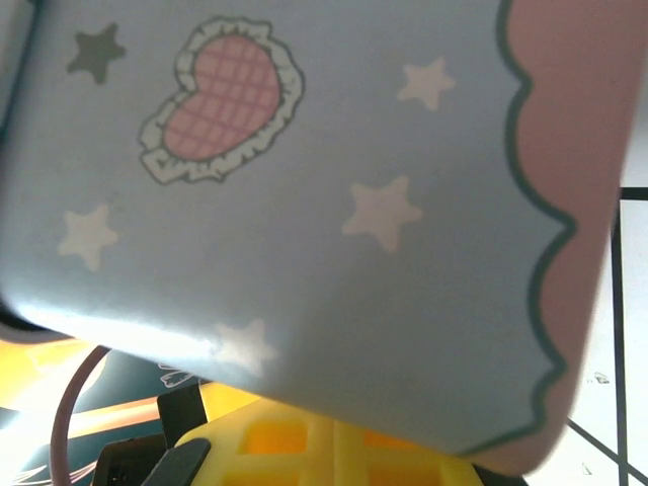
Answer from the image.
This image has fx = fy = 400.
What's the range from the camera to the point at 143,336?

6.2 cm

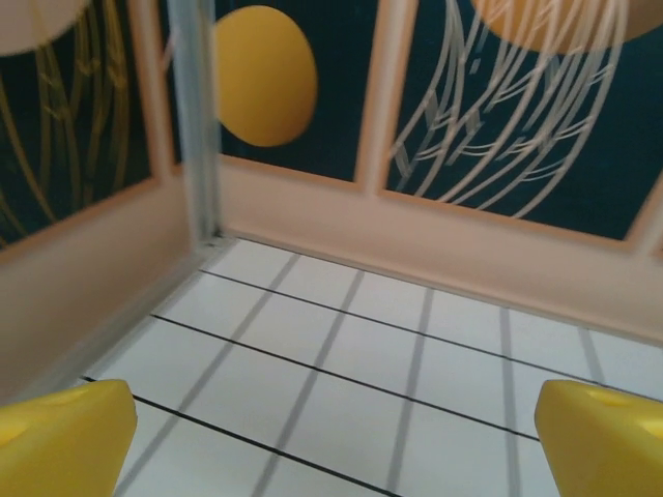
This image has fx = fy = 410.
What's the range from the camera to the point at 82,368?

40.7 cm

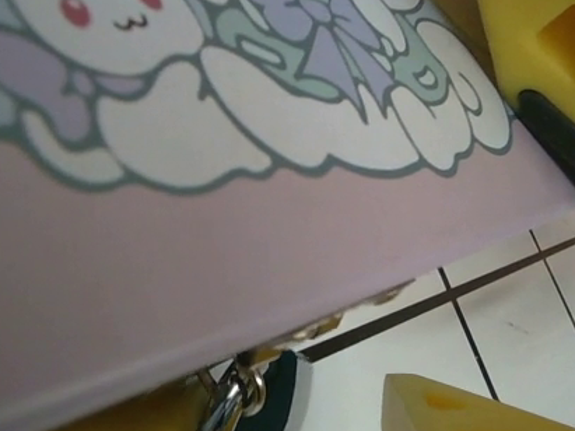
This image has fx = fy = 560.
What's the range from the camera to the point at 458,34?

8.2 cm

